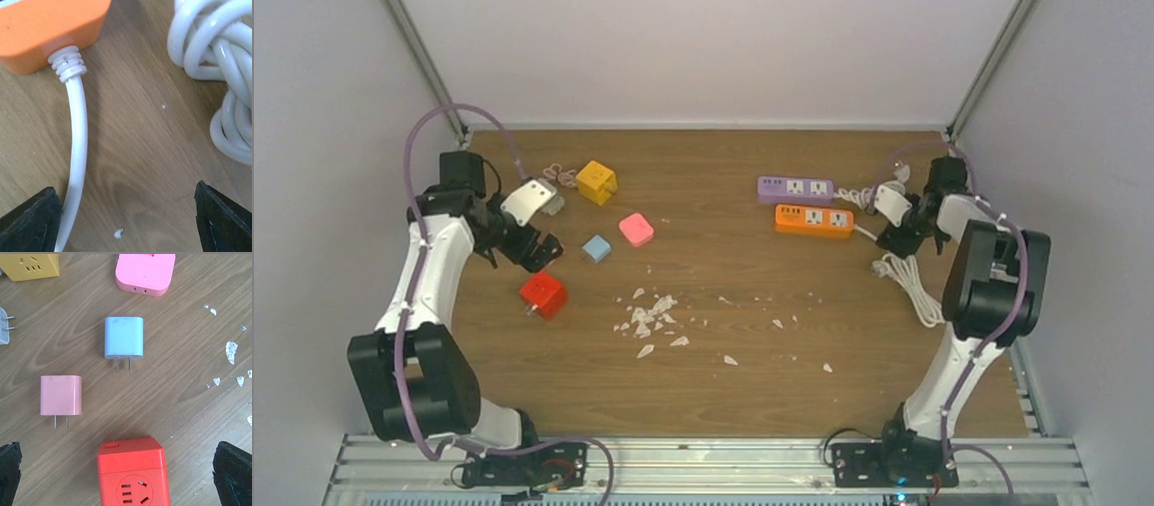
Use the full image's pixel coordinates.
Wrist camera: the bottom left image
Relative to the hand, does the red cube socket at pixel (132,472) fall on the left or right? right
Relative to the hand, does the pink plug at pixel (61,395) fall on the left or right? left
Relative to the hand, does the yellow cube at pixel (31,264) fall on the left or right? left
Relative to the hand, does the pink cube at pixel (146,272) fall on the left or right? right
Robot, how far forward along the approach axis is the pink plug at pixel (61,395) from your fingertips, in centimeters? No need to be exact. 12 centimeters
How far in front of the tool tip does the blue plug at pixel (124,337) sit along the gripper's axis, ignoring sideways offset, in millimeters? 145 millimeters
